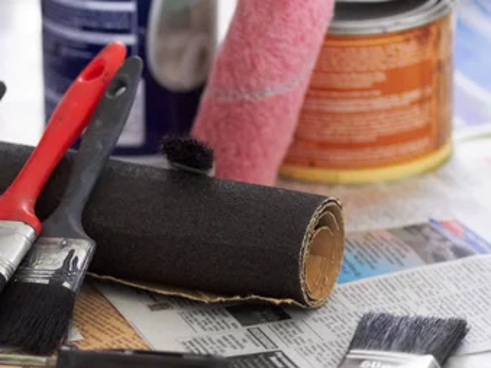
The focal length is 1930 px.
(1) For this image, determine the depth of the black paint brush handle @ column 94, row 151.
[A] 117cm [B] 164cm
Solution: [A] 117cm
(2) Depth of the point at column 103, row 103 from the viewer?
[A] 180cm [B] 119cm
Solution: [B] 119cm
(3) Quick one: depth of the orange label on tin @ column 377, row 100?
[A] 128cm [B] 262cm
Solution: [A] 128cm
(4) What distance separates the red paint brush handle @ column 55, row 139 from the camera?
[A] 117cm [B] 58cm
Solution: [A] 117cm
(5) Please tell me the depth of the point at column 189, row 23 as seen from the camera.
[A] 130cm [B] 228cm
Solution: [A] 130cm
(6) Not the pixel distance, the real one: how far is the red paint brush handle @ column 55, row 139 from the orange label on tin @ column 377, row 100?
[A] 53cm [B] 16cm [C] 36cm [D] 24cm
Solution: [D] 24cm
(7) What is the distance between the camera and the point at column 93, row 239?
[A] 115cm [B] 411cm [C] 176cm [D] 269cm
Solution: [A] 115cm
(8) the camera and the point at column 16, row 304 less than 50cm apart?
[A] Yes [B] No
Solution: [B] No
